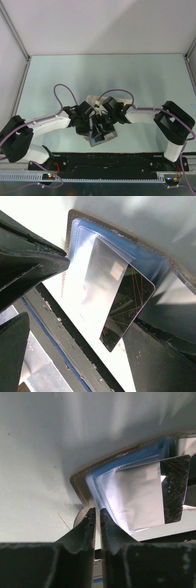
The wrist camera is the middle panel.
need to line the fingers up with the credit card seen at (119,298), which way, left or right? right
